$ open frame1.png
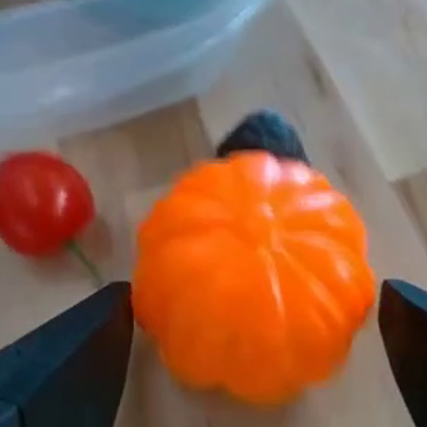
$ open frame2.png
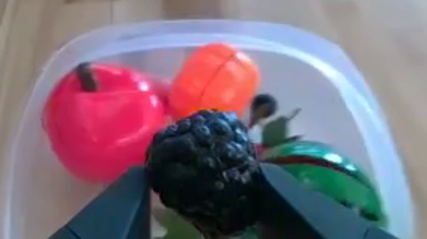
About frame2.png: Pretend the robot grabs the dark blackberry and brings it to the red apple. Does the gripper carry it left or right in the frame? left
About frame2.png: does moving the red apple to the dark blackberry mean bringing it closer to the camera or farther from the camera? closer
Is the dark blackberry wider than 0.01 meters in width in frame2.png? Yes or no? yes
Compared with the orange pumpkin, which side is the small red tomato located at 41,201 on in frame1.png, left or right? left
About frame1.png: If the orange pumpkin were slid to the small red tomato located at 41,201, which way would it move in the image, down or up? up
